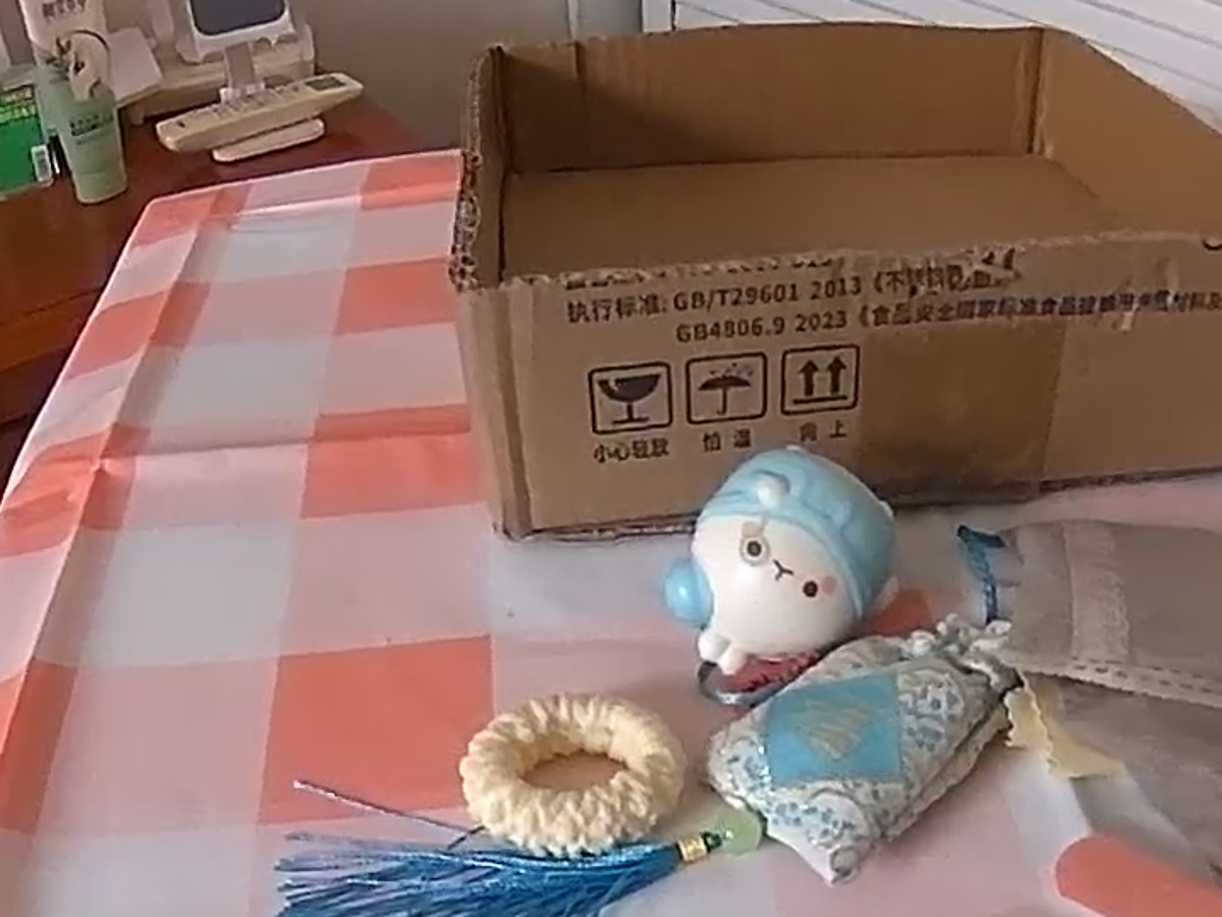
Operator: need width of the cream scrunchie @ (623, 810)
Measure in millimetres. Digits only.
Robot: 48
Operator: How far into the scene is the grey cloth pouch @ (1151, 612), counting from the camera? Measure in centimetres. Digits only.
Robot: 26.7
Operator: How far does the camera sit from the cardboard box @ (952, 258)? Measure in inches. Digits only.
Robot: 11.7
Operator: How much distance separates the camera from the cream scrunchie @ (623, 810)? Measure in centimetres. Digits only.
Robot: 26.0
